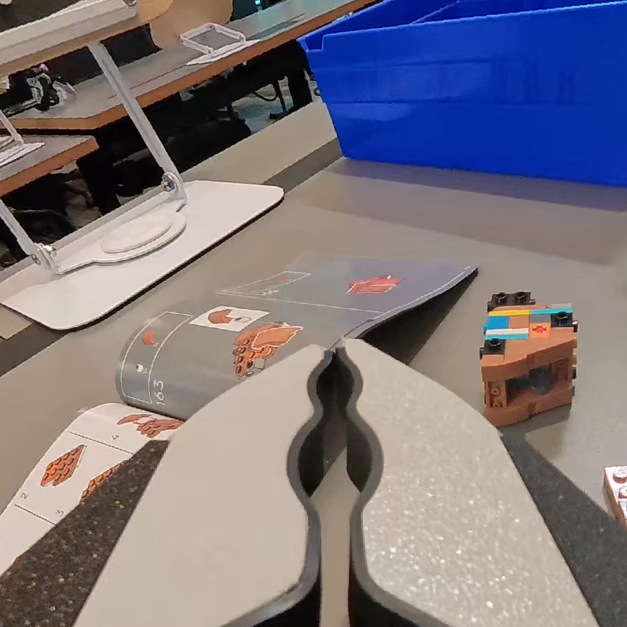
depth order the spot at (264, 558) vs the open instruction booklet seen at (309, 300) - farther:
The open instruction booklet seen at (309, 300).
estimated depth of the spot at (584, 288):
11.2 inches.
distance from camera to the spot at (101, 12):
18.9 inches.
farther of the spot at (251, 567) and the spot at (34, 483):
The spot at (34, 483).
camera range to the spot at (253, 312):
11.2 inches.
